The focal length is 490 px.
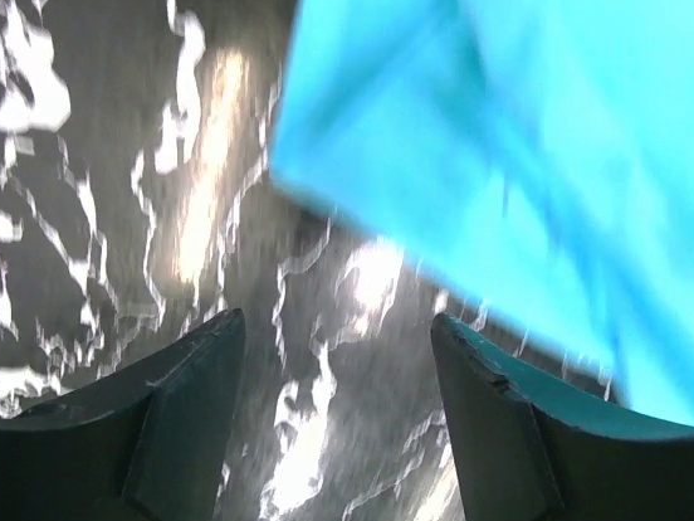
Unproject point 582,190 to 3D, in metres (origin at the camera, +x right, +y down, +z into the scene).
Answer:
(0.087, -0.026, 0.181)

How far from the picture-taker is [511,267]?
0.634ft

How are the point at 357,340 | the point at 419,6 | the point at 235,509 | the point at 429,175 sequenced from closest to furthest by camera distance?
the point at 419,6, the point at 429,175, the point at 357,340, the point at 235,509

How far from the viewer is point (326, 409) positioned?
0.753 feet

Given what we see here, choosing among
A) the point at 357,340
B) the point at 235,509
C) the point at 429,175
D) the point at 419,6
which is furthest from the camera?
the point at 235,509

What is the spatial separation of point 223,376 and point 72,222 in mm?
114

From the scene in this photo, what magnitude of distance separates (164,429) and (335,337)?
0.133 m

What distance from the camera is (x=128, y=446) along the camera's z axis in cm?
6.9

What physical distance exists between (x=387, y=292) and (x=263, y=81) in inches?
3.72

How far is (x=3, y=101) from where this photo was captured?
0.174 metres

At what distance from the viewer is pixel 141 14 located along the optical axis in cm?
16.2

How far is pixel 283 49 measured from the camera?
166 millimetres

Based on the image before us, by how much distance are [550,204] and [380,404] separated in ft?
0.379

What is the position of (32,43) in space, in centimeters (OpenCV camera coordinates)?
(-10.8, -7.4, 16.6)

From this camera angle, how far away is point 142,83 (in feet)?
0.560

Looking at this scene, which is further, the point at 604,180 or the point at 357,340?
the point at 357,340

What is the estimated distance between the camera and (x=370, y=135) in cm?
17.5

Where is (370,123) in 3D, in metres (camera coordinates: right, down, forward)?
(0.008, -0.048, 0.173)

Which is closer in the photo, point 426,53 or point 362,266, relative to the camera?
point 426,53

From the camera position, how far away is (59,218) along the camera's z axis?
192 millimetres

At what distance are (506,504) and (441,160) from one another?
12.0cm

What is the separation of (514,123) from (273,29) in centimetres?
8.9

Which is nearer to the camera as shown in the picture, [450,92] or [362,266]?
[450,92]
